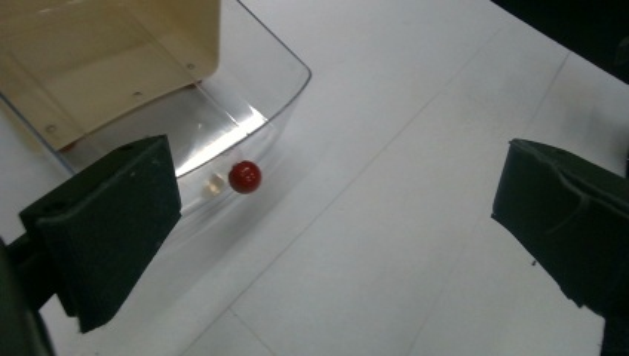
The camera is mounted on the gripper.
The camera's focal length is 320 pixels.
From the image, the width of the red knob at (245, 174) is estimated at 1.6 cm.
